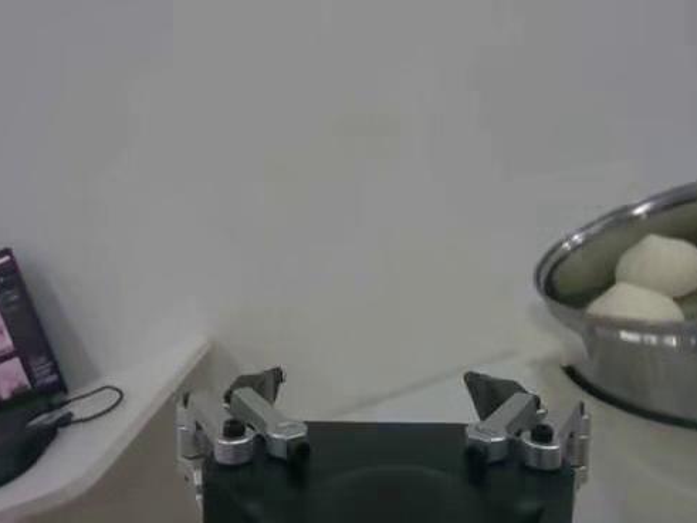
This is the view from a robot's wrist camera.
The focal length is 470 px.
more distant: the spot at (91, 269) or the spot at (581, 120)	the spot at (91, 269)
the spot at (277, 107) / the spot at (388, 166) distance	7.2 in
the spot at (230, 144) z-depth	27.4 in
